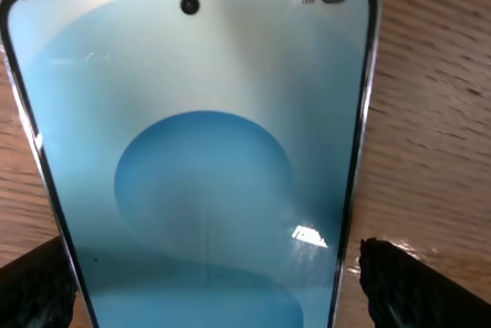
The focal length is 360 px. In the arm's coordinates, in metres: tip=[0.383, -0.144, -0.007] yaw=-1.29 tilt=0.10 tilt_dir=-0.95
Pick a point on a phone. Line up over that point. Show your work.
Phone: at (194, 129)
Going straight down, the gripper lands at: (223, 256)
Error right in the image ≈ -0.007 m
Error up in the image ≈ 0.041 m
Image right, in the arm's axes = (cos(yaw), sin(yaw)) = (cos(-1.29), sin(-1.29)) = (0.277, -0.961)
Image up, in the arm's axes = (-sin(yaw), cos(yaw)) = (0.961, 0.277)
Move = error right × image right + error up × image up = -0.007 × (0.277, -0.961) + 0.041 × (0.961, 0.277) = (0.037, 0.018) m
Target = tip + move = (0.383, -0.144) + (0.037, 0.018) = (0.420, -0.126) m
Length of the move = √(0.037² + 0.018²) = 0.041 m
Already lined up (within 0.02 m)? 0.041 ≥ 0.02, so no
